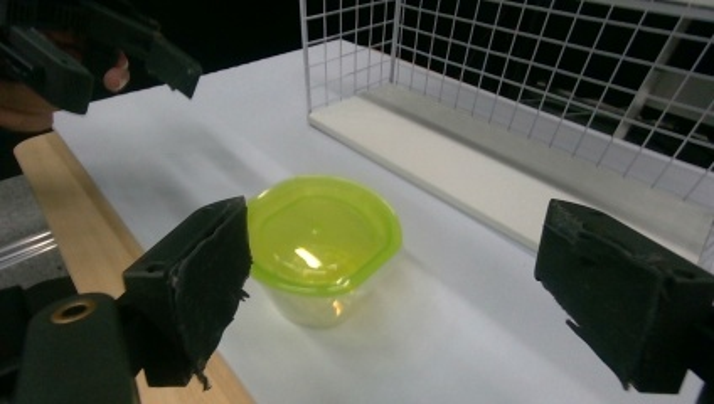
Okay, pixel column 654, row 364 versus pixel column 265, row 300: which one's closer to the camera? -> pixel column 654, row 364
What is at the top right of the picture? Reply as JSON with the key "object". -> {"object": "white wire rack"}
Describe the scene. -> A clear container with a lime-green lid sits on a white table with a light wooden edge, between two dark gripper jaws. A white wire rack stands behind it. At the top left, part of a hand is visible near another dark device.
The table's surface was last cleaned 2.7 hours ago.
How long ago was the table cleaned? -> 2.7 hours ago
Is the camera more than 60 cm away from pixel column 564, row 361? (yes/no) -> no
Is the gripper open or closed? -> It is open.
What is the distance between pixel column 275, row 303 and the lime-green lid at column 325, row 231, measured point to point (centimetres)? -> 6.1 cm
